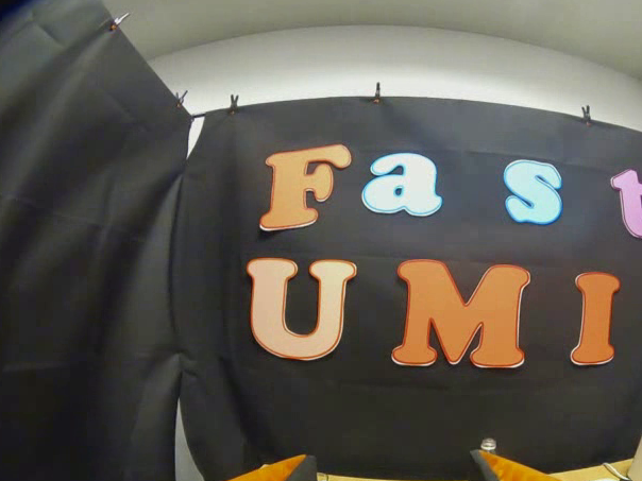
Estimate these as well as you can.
pixel (354,72) observed depth = 1360 millimeters
pixel (210,443) depth from viewpoint = 823 millimeters
pixel (179,171) depth (from camera) = 1052 millimeters
depth of pixel (620,292) = 594 millimeters
pixel (540,250) compared to pixel (181,402), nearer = pixel (540,250)
depth at pixel (350,465) = 768 millimeters
